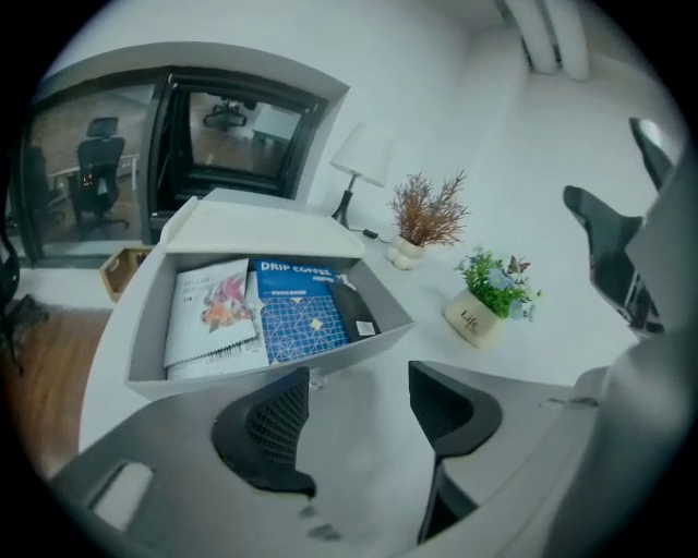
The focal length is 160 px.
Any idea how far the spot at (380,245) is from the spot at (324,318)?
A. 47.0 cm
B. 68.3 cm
A
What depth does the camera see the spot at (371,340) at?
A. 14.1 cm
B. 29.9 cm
A
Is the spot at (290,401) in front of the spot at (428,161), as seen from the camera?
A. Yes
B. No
A
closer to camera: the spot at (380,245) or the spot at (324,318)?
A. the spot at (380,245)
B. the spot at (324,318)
B
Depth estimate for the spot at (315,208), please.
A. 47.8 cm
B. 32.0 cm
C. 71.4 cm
C
